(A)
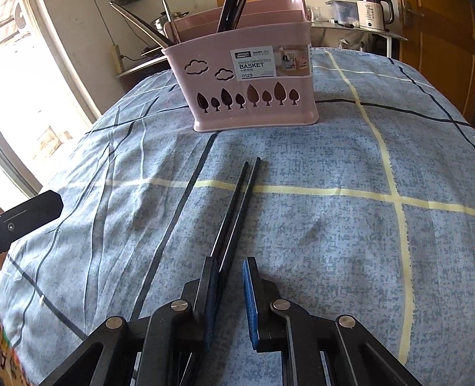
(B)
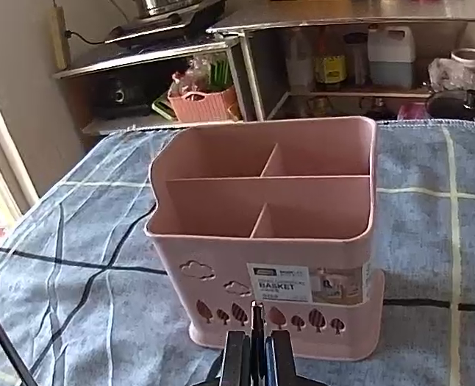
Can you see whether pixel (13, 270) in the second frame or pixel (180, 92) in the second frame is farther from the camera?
Pixel (180, 92) in the second frame
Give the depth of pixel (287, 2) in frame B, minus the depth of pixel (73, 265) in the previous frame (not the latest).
1345 mm
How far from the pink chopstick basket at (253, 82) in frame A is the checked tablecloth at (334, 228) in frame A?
154 mm
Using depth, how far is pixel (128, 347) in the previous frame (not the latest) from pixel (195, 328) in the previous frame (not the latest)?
27 mm
